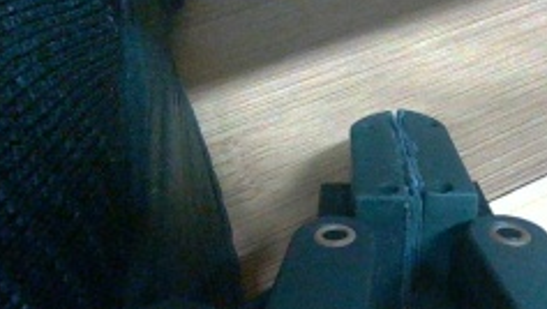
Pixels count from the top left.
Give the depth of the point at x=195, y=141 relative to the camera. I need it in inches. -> 4.5 inches
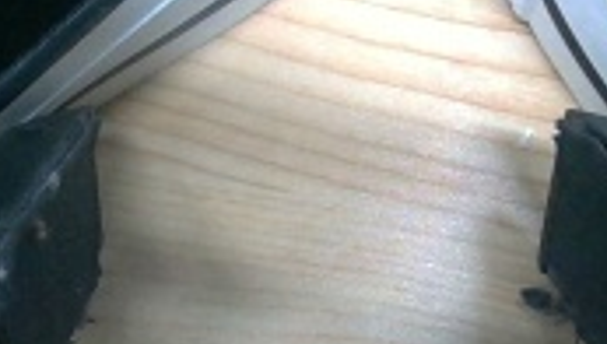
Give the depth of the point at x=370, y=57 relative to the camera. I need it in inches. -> 5.3 inches
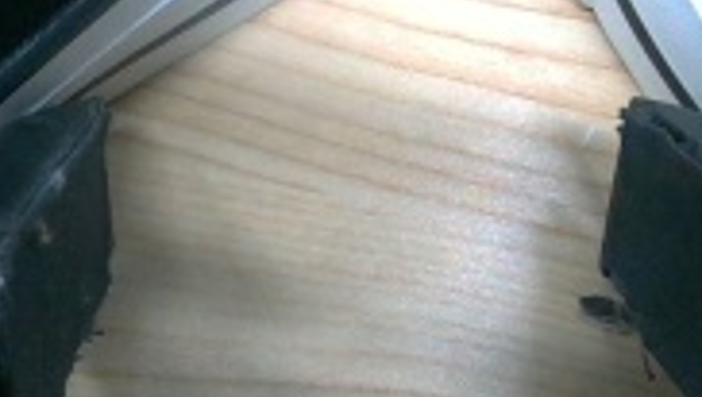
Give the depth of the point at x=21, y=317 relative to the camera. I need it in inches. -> 2.7 inches
